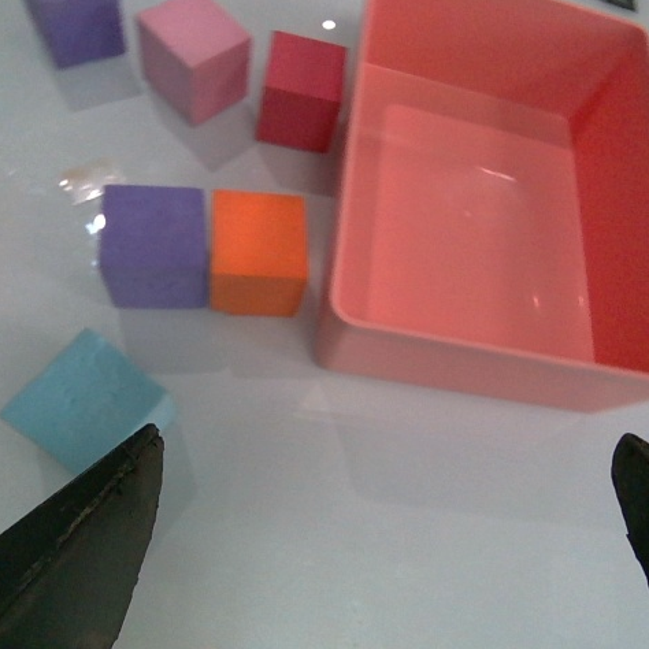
Forward gap along the gripper's pointing direction between gripper tips and the orange cube?
9.9 inches
How far to the side of the end effector does the orange cube lie?
2.4 inches to the left
Measured only along the gripper's pointing direction, how far away from the fingertips is the coral bin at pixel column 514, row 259?
13.7 inches
What's the left-right separation from the fingertips to the coral bin?
5.3 inches to the right
